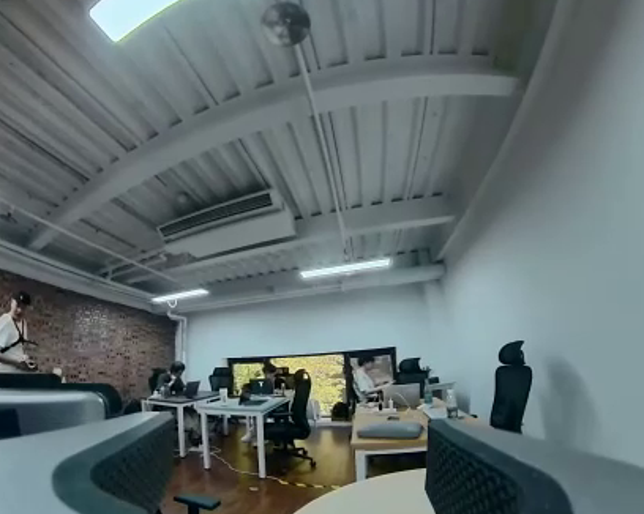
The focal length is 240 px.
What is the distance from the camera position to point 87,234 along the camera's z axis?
95.38 inches

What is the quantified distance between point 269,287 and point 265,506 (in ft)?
10.606

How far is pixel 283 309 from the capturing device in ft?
14.830

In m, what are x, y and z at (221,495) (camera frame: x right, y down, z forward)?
(-0.826, 2.011, 1.294)

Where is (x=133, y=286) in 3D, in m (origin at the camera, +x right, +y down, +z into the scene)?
(-3.737, 0.443, 3.906)

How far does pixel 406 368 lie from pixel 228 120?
2.872 meters

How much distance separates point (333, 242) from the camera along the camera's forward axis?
11.935ft

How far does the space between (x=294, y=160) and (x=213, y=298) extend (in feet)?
10.636

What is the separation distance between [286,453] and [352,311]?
262.9cm

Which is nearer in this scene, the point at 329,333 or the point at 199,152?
the point at 199,152

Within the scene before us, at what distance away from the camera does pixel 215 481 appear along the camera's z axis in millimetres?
1528

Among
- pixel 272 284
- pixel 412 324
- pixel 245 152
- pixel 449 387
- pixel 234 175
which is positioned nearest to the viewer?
pixel 245 152

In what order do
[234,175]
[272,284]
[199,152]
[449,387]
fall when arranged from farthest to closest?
[272,284] > [449,387] > [234,175] > [199,152]

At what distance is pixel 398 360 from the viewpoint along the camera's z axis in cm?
386.3

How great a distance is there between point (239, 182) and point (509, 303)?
109.73 inches

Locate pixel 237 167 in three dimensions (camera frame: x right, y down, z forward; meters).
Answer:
(-0.767, -0.855, 2.148)

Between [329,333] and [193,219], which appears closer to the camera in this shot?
[193,219]

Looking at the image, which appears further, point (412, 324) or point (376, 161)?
point (412, 324)

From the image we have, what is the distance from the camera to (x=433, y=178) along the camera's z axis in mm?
2510

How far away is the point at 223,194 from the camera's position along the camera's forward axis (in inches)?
95.56

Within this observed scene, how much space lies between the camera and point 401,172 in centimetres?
242.0

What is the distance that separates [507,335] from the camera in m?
1.889

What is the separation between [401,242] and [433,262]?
65.3 centimetres
